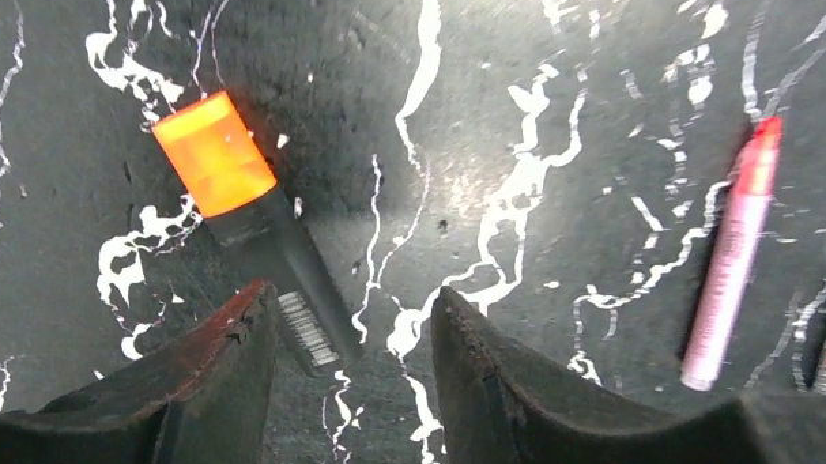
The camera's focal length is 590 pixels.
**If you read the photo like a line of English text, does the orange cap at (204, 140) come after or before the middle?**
before

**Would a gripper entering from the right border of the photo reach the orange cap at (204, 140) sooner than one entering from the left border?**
no

